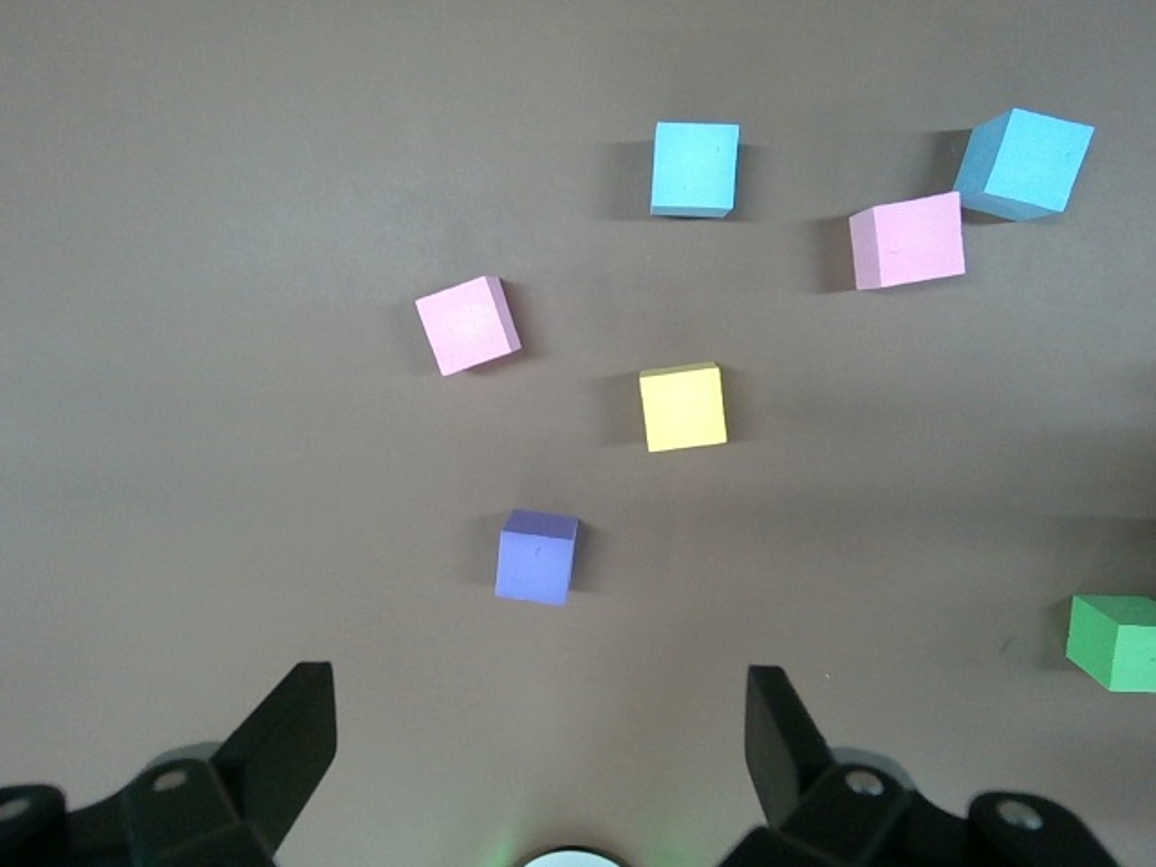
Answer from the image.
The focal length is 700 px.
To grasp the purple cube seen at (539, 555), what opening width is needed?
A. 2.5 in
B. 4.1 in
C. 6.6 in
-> A.
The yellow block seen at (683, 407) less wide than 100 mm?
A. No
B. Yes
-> B.
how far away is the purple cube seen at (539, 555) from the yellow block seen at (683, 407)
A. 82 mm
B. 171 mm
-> B.
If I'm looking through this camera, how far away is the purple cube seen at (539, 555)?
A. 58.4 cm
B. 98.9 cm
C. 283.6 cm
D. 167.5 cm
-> A.
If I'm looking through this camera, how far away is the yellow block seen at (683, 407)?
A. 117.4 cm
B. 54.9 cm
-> B.
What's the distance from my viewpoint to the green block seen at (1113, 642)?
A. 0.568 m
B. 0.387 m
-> A.
